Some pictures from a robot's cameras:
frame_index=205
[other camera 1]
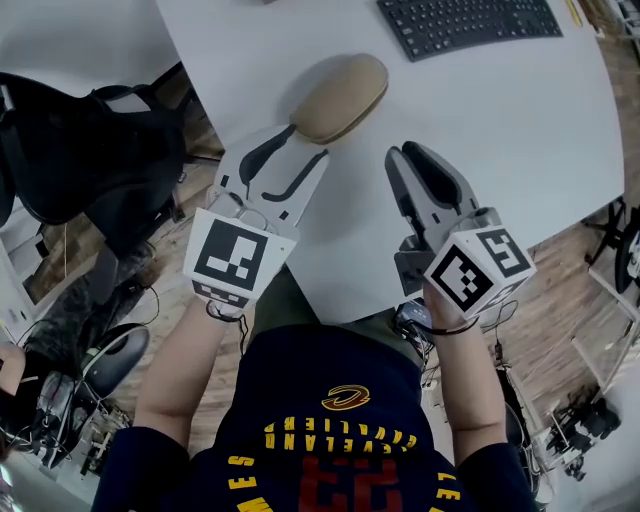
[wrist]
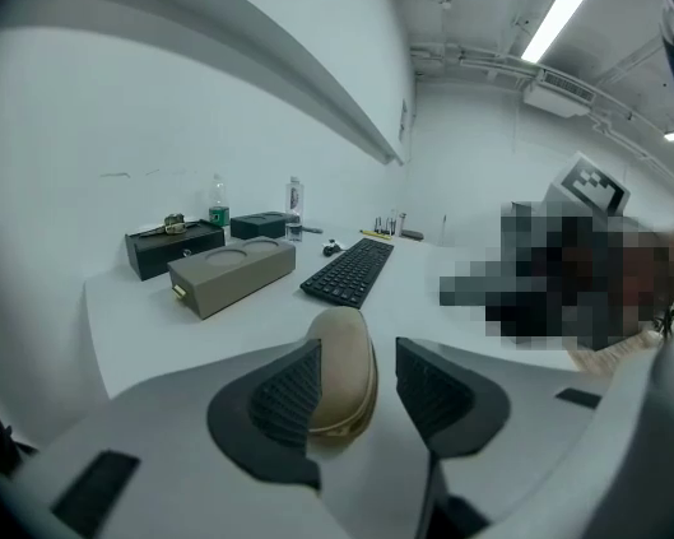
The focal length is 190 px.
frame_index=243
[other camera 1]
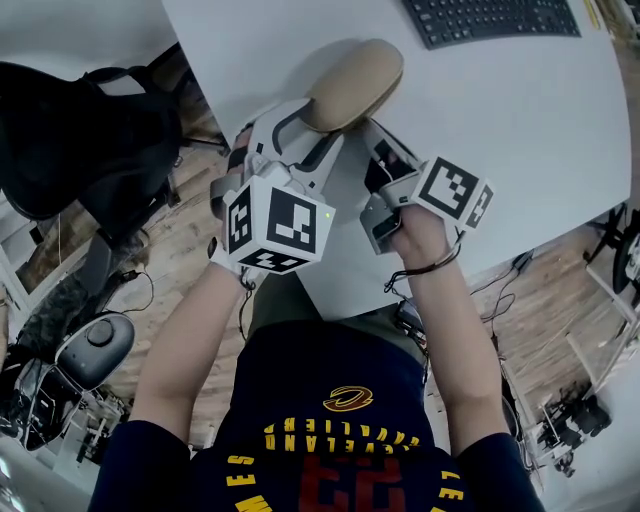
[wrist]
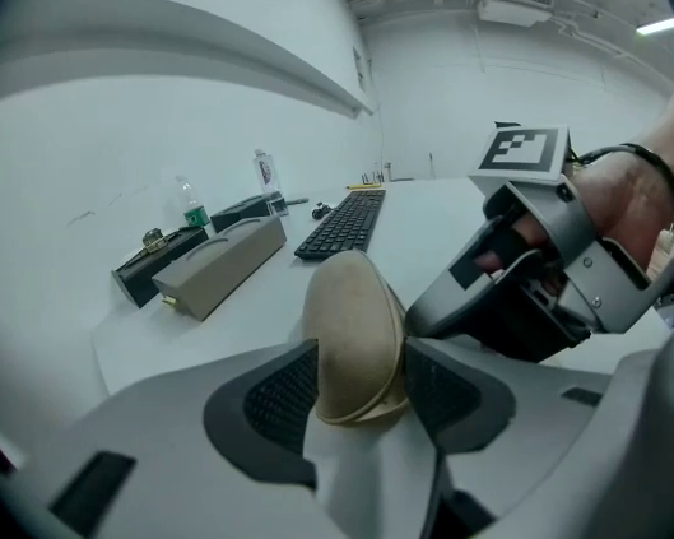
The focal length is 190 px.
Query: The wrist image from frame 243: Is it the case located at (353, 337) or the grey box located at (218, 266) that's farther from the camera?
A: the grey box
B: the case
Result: A: the grey box
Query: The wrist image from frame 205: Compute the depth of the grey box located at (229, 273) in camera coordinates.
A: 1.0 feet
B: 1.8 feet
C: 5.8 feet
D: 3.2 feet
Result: A: 1.0 feet
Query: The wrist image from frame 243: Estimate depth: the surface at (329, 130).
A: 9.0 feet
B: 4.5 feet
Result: B: 4.5 feet
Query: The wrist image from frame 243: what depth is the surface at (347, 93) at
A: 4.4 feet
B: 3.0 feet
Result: A: 4.4 feet
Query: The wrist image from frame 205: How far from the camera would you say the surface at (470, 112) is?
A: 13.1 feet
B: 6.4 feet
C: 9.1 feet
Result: B: 6.4 feet
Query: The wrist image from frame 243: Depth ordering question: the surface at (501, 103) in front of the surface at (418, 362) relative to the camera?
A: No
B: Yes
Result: A: No
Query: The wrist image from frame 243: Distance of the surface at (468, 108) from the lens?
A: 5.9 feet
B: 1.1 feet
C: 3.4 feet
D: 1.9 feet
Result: A: 5.9 feet
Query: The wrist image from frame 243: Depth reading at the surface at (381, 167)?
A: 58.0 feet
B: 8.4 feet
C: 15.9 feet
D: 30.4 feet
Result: B: 8.4 feet
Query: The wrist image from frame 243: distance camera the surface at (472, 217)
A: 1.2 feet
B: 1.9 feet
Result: A: 1.2 feet
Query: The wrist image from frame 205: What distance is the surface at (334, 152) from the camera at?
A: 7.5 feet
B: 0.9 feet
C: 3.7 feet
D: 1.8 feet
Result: C: 3.7 feet
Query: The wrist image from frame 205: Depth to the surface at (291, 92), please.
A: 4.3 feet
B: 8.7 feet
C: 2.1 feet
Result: C: 2.1 feet
